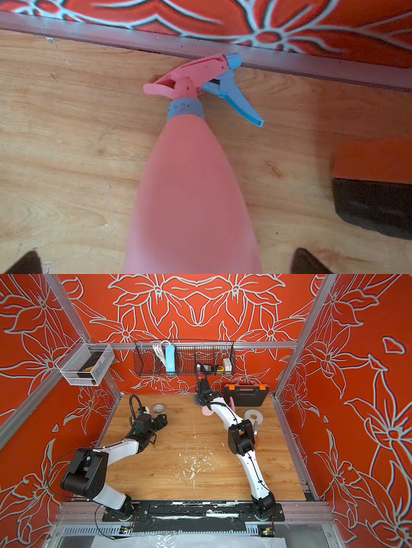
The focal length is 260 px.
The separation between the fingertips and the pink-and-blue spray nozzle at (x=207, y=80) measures 16.1 cm.
